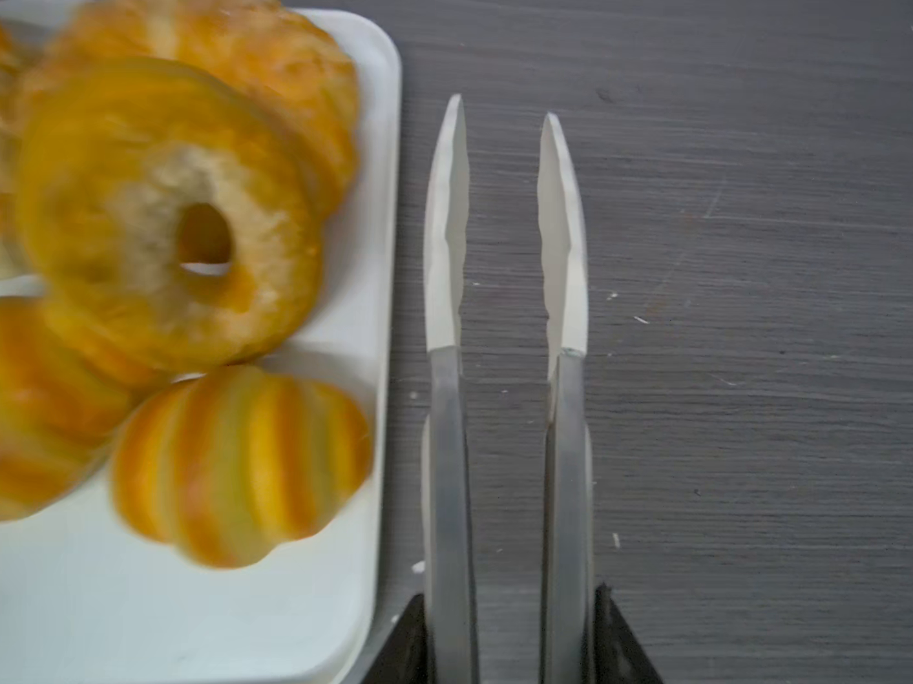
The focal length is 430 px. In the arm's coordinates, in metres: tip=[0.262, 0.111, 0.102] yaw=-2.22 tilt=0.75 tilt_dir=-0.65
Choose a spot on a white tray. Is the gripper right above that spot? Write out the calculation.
White tray: pixel (121, 633)
Going straight down, the gripper lands at: (506, 559)
Gap right in the picture ~ -0.149 m
Gap up in the picture ~ -0.022 m
Picture right, in the arm's axes = (cos(yaw), sin(yaw)) = (cos(-2.22), sin(-2.22)) = (-0.605, -0.797)
Picture up, in the arm's axes = (-sin(yaw), cos(yaw)) = (0.797, -0.605)
Move = gap right * picture right + gap up * picture up = -0.149 * (-0.605, -0.797) + (-0.022) * (0.797, -0.605) = (0.073, 0.132) m
Target = tip + move = (0.262, 0.111) + (0.073, 0.132) = (0.335, 0.243) m
Length of the move = sqrt(0.073**2 + 0.132**2) = 0.151 m
Lined up (within 0.02 m)? 0.151 >= 0.02, so no
